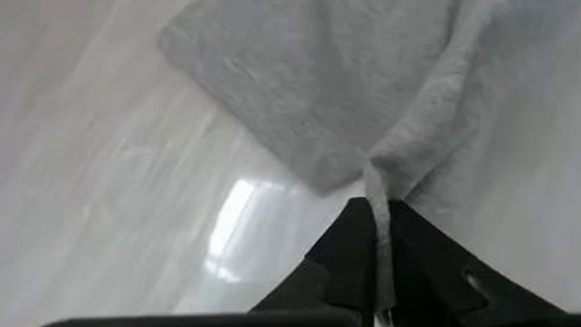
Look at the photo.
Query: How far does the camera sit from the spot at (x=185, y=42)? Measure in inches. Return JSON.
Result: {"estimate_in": 8.8}
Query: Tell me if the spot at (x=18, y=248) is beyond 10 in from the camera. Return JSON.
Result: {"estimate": false}
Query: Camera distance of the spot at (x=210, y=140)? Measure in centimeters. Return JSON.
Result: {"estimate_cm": 21.2}
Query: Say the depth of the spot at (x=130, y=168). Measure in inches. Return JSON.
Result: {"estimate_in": 8.3}
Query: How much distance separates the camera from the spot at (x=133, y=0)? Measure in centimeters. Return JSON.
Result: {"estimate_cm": 23.0}
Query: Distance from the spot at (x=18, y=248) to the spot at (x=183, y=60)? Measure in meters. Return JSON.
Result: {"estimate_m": 0.108}
